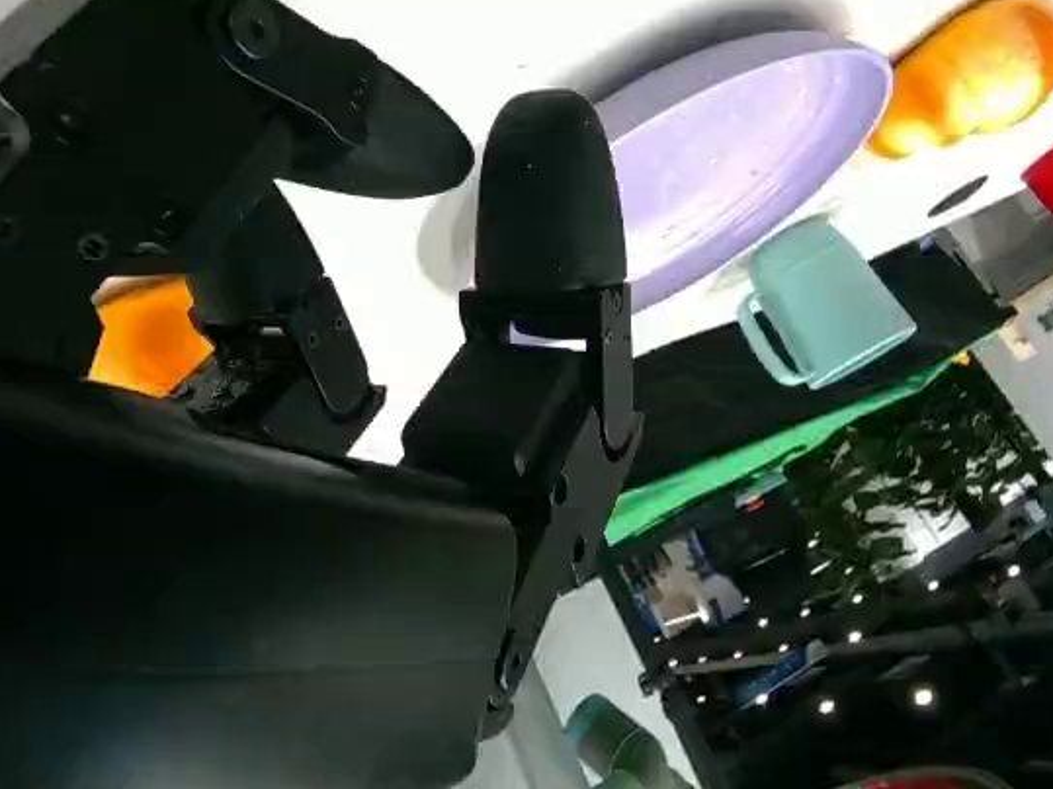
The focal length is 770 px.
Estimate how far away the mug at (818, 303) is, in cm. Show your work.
Actual size ≈ 9.4 cm
Edges: (754, 354), (868, 265)
Apparent size = √((868 − 754)² + (354 − 265)²) = 145 px
Distance from the camera = focal length × actual size ÷ apparent size = 770 × 9.4 ÷ 145 = 49.9 cm
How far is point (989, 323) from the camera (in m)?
1.146
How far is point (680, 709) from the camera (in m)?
0.817
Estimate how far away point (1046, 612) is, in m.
3.922
